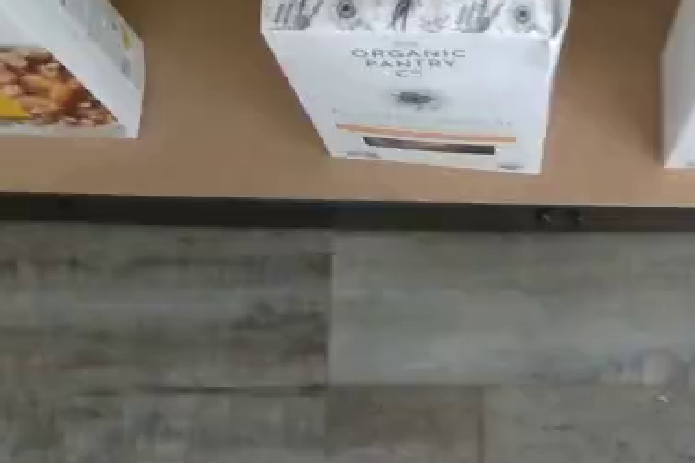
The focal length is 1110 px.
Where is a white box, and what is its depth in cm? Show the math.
Position in the image: (413, 39)
Edge pixels: (264, 37), (563, 37)
Size in pixels = 563 - 264 = 299 px
Actual size ~ 12.2 cm
Depth = focal length * actual size / size in pixels = 1110 * 12.2 / 299 = 45.3 cm
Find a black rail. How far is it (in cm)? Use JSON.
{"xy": [561, 214], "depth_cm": 64.8}
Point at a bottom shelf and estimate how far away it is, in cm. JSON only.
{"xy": [212, 111], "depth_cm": 64.1}
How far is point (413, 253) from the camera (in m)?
0.70
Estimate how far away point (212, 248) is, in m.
0.71
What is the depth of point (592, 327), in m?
0.68
